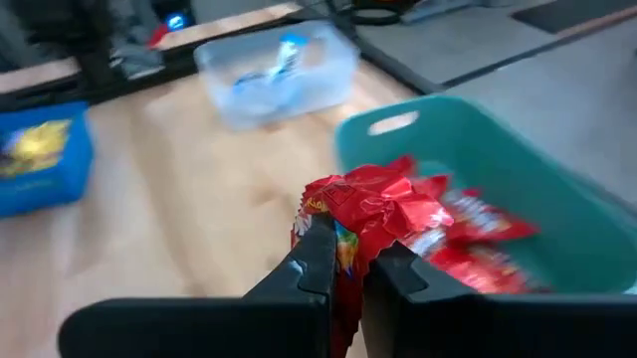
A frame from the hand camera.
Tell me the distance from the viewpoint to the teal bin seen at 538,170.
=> The teal bin seen at 538,170 sits about 25.4 cm away.
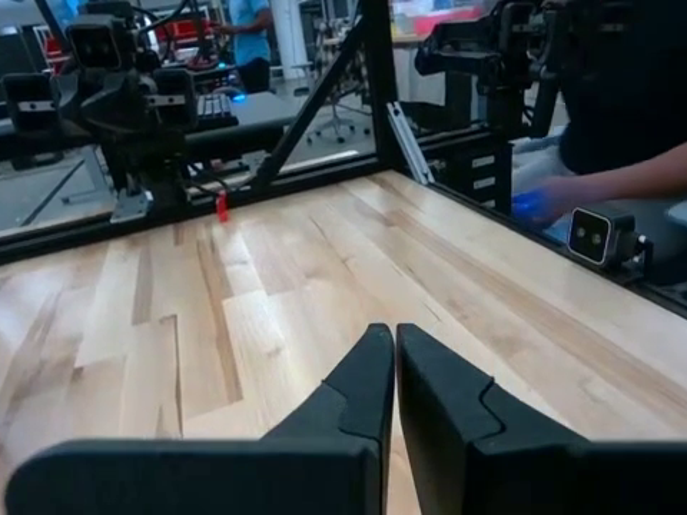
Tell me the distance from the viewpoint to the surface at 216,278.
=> The surface at 216,278 sits about 48.4 cm away.
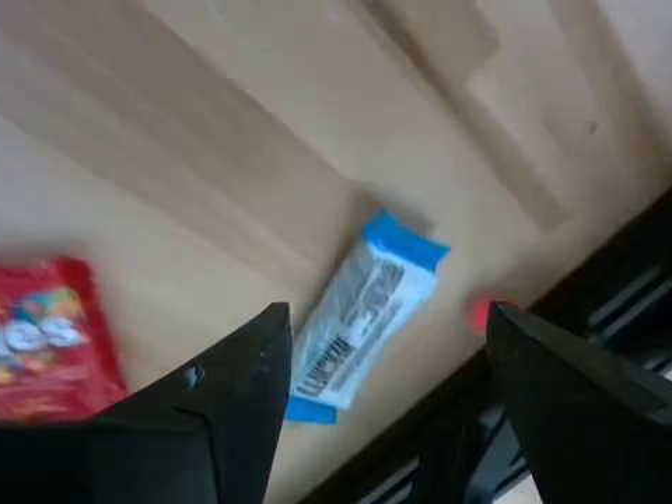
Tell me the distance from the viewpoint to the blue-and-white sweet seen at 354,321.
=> The blue-and-white sweet seen at 354,321 sits about 15.8 cm away.
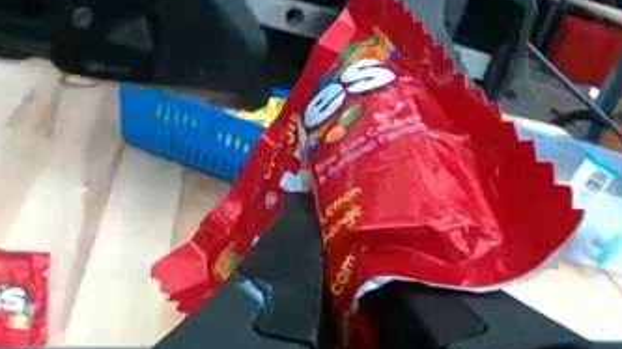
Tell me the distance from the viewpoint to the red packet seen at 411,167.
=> The red packet seen at 411,167 sits about 8.9 cm away.
